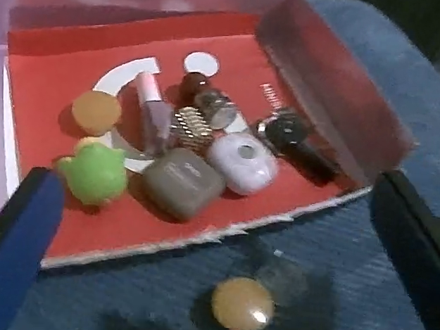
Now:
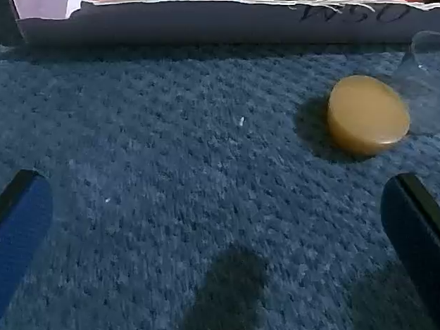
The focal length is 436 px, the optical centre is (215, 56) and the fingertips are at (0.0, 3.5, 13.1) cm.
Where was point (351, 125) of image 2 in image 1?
[229, 323]
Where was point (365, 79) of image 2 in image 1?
[241, 281]
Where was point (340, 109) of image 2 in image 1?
[221, 313]
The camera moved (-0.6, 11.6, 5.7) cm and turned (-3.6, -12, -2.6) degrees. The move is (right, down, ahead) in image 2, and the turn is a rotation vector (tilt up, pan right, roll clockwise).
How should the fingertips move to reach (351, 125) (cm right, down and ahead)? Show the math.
In image 1: (229, 323)
Lens distortion: too large to triangulate
Depth ~ 16.8 cm
Right of the camera ~ 5.5 cm
Down from the camera ~ 2.8 cm
From the fingertips = (right, down, depth) - fingertips = (5.5, 2.8, 16.8) - (0.0, 3.5, 13.1) = (5.5, -0.7, 3.7) cm
If I closed now, would that point be between the fingertips? no
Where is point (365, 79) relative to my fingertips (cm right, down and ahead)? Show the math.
In image 1: (241, 281)
Lens distortion: too large to triangulate
Depth ~ 18.8 cm
Right of the camera ~ 6.8 cm
Down from the camera ~ 1.0 cm
From the fingertips = (right, down, depth) - fingertips = (6.8, 1.0, 18.8) - (0.0, 3.5, 13.1) = (6.8, -2.5, 5.7) cm
If I closed now, would that point be between the fingertips? no
